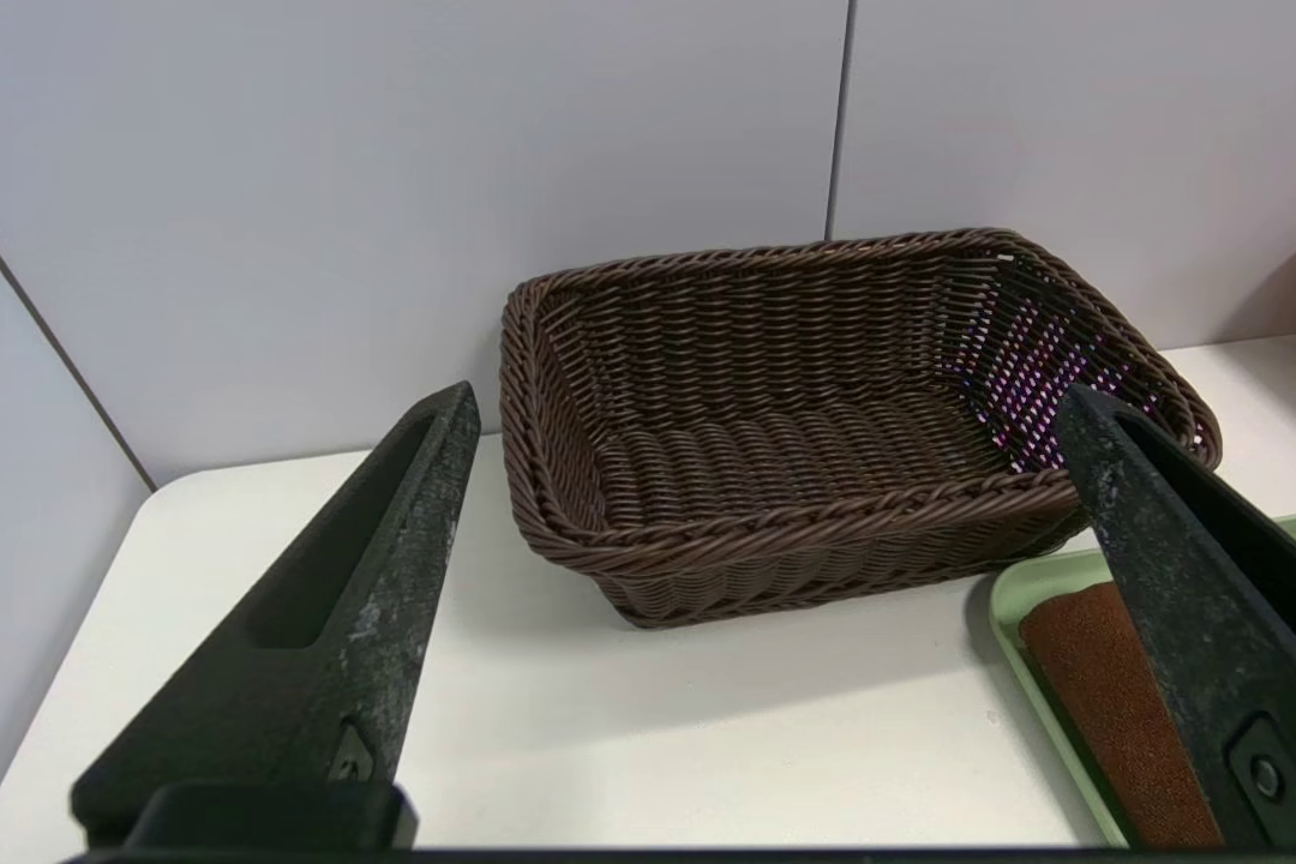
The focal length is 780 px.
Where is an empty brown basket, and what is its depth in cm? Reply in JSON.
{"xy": [837, 421], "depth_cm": 46.6}
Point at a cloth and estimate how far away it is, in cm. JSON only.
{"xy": [1119, 708], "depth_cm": 29.0}
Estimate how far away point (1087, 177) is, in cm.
43.9
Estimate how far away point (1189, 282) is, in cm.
50.5
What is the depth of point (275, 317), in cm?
40.7
